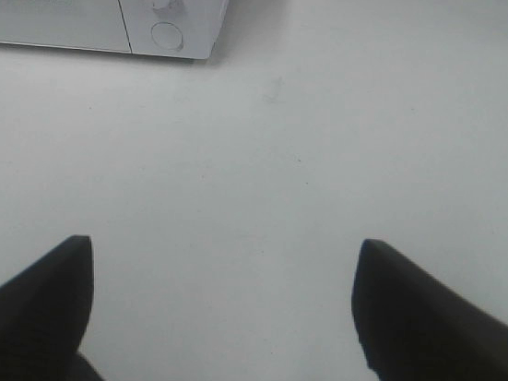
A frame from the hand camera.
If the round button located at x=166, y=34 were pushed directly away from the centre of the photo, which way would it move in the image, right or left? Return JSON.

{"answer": "left"}

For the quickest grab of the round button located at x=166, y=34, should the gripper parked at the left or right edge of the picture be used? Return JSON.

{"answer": "left"}

